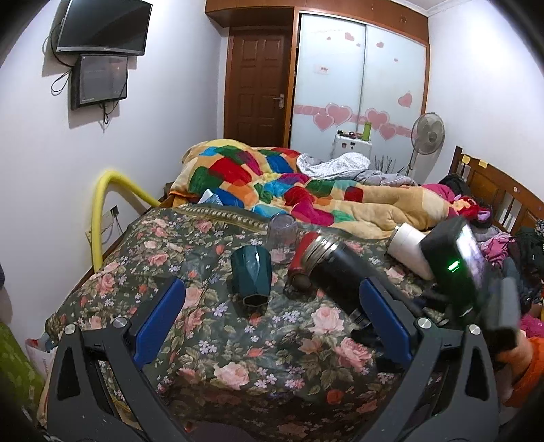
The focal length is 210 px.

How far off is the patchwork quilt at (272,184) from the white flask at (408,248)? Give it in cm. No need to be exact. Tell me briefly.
Best guess: 68 centimeters.
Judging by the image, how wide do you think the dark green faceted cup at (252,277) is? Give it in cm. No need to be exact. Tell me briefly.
Something like 7 centimeters.
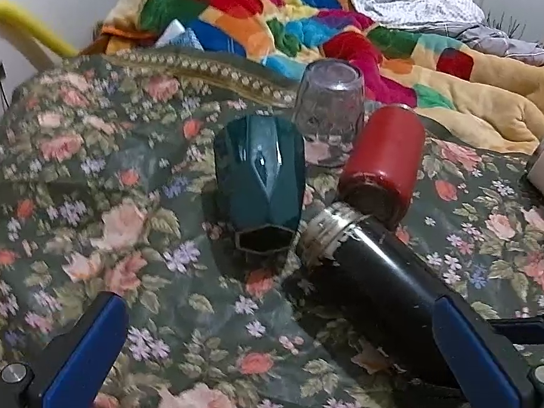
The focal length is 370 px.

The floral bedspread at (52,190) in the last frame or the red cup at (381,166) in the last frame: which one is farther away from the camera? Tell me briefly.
Farther: the floral bedspread
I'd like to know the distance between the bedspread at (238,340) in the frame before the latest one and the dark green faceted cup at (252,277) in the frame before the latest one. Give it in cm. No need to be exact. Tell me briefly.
The distance is about 10 centimeters.
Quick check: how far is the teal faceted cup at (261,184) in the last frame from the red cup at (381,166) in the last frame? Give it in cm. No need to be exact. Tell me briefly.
About 9 centimeters, straight-line.
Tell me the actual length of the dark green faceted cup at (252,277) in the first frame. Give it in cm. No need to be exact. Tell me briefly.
It's 10 centimeters long.
